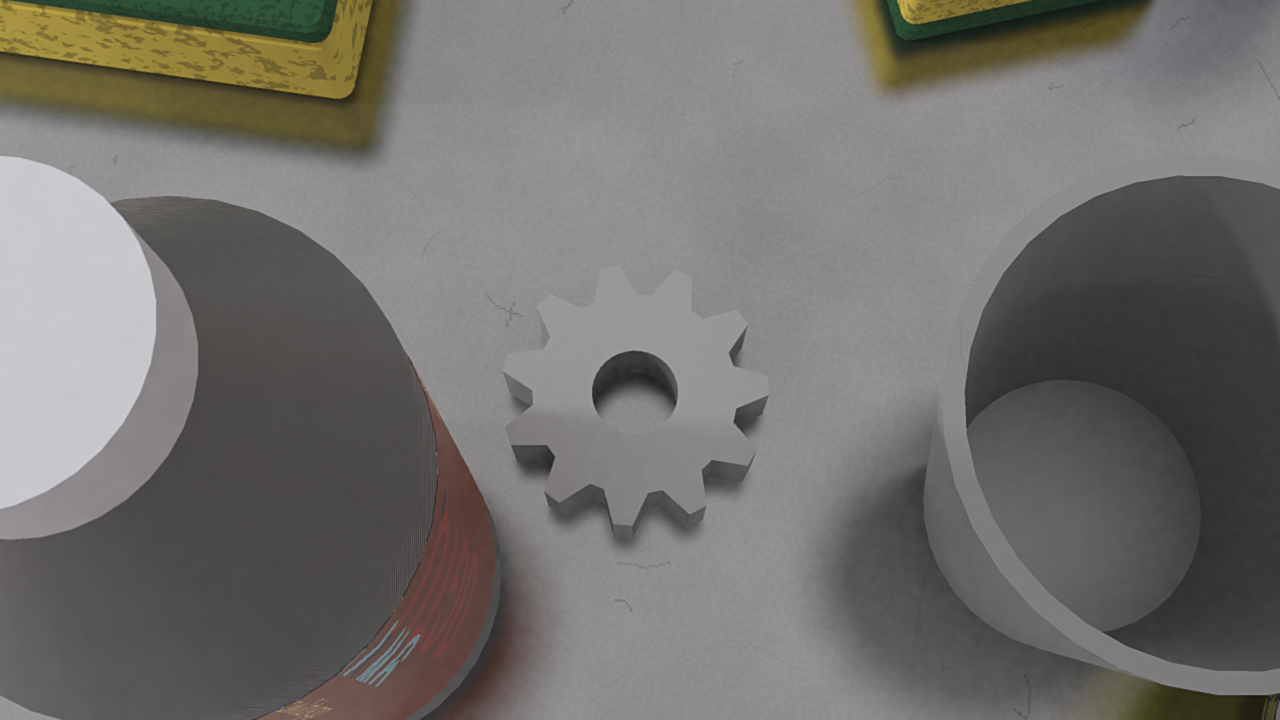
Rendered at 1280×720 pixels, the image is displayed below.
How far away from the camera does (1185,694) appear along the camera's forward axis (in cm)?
28.5

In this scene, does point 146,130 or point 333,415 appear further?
point 146,130

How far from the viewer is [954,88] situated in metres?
0.31

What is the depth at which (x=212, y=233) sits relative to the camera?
0.17 metres

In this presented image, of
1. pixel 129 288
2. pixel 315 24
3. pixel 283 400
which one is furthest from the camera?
pixel 315 24

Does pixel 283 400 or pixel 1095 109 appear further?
pixel 1095 109

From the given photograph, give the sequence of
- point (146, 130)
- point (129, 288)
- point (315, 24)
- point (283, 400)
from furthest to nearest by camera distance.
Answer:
point (146, 130) → point (315, 24) → point (283, 400) → point (129, 288)

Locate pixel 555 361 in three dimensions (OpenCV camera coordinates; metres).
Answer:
(-0.015, 0.000, 0.283)

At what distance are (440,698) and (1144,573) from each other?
0.410 feet

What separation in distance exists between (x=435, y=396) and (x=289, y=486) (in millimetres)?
138

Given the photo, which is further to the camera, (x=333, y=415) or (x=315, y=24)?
(x=315, y=24)

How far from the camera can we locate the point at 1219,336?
26.3 centimetres

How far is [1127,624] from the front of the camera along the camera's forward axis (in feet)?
0.93

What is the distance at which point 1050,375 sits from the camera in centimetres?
29.2

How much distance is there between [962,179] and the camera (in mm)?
309

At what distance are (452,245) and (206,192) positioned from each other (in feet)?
0.16

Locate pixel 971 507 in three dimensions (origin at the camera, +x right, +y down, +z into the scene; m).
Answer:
(0.044, 0.019, 0.214)

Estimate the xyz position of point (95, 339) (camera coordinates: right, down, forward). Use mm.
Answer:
(-44, -2, 130)

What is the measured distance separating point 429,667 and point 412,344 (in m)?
0.08

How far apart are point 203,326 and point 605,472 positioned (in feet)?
0.44

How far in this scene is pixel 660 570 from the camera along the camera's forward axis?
11.42 inches

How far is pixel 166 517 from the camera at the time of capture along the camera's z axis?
0.489ft

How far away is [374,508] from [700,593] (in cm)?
12.6
